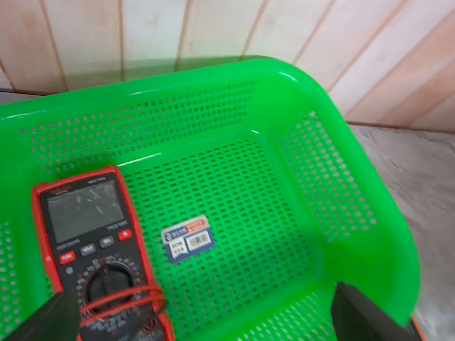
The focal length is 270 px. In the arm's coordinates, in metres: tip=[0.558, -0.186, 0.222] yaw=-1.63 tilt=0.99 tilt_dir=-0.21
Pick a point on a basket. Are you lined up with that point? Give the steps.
Basket: at (232, 143)
Going straight down, the gripper lands at: (164, 302)
Error right in the picture ~ 0.080 m
Error up in the picture ~ 0.170 m
Picture right, in the arm's axes = (cos(yaw), sin(yaw)) = (cos(-1.63), sin(-1.63)) = (-0.059, -0.998)
Picture up, in the arm's axes = (-sin(yaw), cos(yaw)) = (0.998, -0.059)
Move = error right * picture right + error up * picture up = 0.080 * (-0.059, -0.998) + 0.170 * (0.998, -0.059) = (0.165, -0.090) m
New position = tip + move = (0.558, -0.186) + (0.165, -0.090) = (0.723, -0.276) m
Length of the move = sqrt(0.165**2 + (-0.090)**2) = 0.188 m
Lined up (within 0.02 m)? 0.188 >= 0.02, so no
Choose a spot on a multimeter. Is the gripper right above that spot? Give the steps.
Multimeter: at (87, 225)
Going straight down, the gripper lands at: (164, 302)
Error right in the picture ~ -0.069 m
Error up in the picture ~ 0.055 m
Picture right, in the arm's axes = (cos(yaw), sin(yaw)) = (cos(-1.63), sin(-1.63)) = (-0.059, -0.998)
Picture up, in the arm's axes = (-sin(yaw), cos(yaw)) = (0.998, -0.059)
Move = error right * picture right + error up * picture up = -0.069 * (-0.059, -0.998) + 0.055 * (0.998, -0.059) = (0.059, 0.066) m
New position = tip + move = (0.558, -0.186) + (0.059, 0.066) = (0.617, -0.120) m
Length of the move = sqrt(0.059**2 + 0.066**2) = 0.089 m
Lined up (within 0.02 m)? 0.089 >= 0.02, so no
